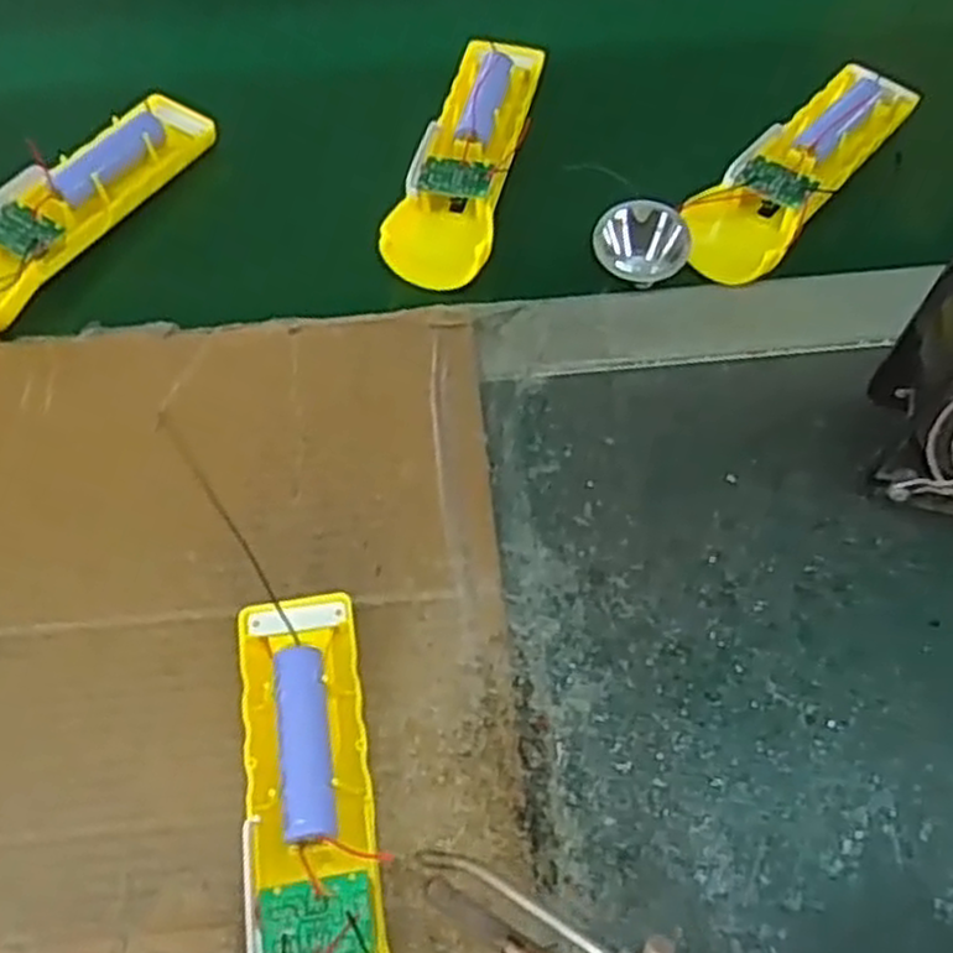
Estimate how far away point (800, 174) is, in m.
0.435
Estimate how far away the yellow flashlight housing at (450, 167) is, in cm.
45.9
